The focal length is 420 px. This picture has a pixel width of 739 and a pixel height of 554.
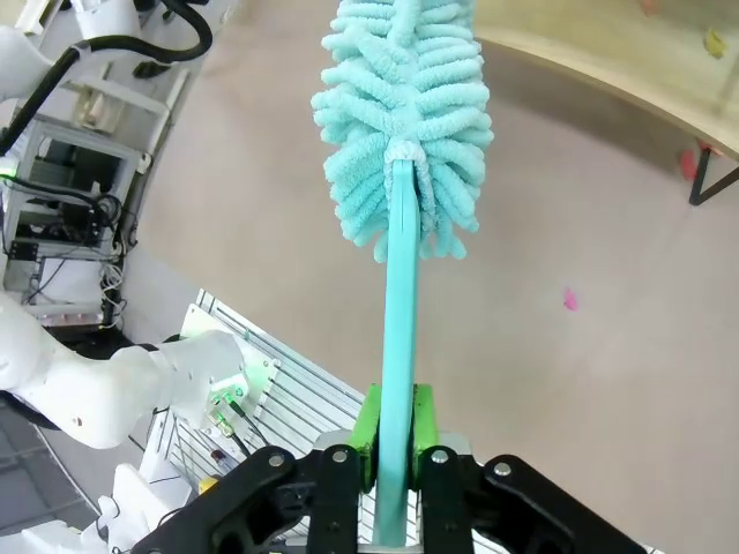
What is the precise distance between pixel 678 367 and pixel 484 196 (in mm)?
312

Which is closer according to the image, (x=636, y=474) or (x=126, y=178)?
(x=636, y=474)

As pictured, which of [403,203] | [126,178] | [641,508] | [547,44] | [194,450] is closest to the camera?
[403,203]

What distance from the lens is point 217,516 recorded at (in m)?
0.082

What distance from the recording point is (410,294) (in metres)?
0.123

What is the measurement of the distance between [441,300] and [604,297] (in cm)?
19.3

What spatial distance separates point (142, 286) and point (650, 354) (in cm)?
213.5

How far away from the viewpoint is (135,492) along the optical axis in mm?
763

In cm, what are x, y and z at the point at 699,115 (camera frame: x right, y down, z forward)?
(27.1, -14.0, 24.3)

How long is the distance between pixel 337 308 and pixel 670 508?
51.9 centimetres

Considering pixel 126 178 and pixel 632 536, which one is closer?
pixel 632 536

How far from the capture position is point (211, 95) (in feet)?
2.084

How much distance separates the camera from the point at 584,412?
424 mm

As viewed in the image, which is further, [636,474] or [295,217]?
[295,217]

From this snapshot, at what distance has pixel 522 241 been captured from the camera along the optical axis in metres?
0.455

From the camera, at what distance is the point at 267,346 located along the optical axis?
0.752m

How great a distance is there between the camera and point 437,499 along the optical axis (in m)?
0.087

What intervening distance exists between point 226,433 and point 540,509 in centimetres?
72.2

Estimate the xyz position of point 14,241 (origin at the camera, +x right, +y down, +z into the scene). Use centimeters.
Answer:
(-158.5, -20.1, 137.3)

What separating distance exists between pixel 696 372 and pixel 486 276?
0.288 meters

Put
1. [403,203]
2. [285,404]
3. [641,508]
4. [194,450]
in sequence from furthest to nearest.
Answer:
[194,450]
[285,404]
[641,508]
[403,203]

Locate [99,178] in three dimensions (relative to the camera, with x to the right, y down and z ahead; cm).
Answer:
(-133.6, -53.9, 172.4)

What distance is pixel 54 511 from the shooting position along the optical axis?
6.437 ft
